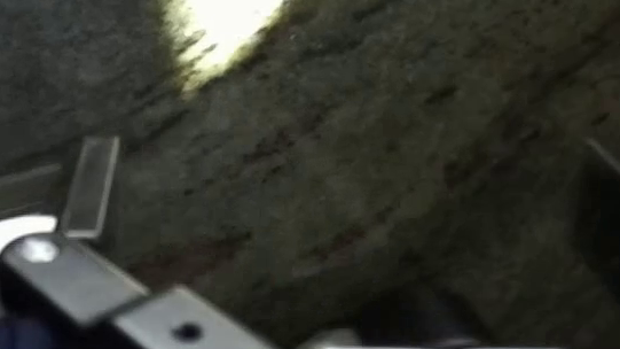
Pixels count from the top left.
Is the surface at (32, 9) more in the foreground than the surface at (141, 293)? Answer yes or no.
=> No.
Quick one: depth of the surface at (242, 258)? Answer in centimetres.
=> 37.8 centimetres.
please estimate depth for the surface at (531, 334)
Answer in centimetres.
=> 45.6 centimetres.
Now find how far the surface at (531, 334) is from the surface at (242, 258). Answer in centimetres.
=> 16.5 centimetres.
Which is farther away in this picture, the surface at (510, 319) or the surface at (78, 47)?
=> The surface at (510, 319).
